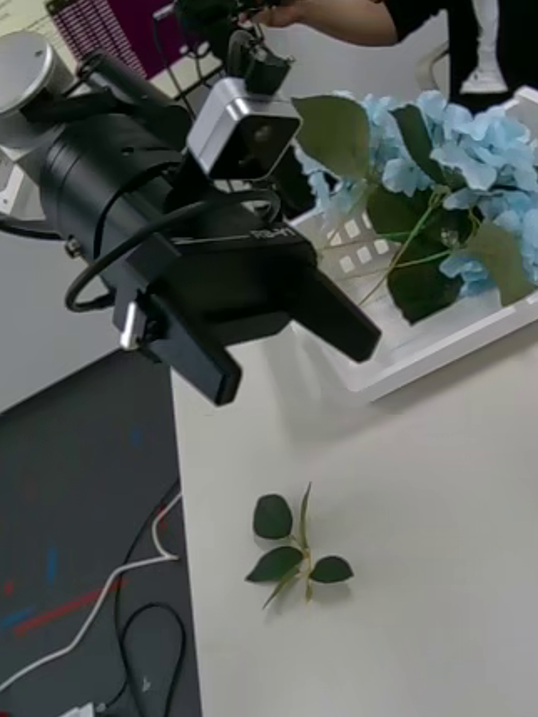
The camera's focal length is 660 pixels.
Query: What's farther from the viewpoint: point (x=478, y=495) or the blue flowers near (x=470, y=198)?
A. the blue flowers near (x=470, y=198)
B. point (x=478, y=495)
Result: A
